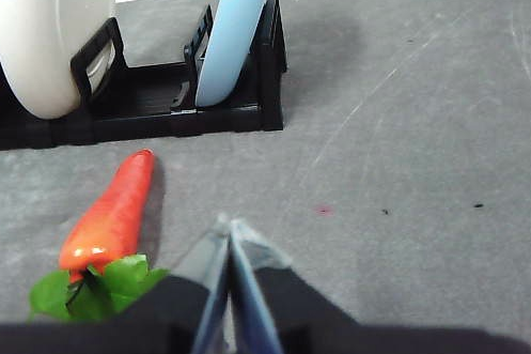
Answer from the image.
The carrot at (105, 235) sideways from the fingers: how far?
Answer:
left 7.0 centimetres
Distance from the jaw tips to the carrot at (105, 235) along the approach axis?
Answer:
11.7 centimetres
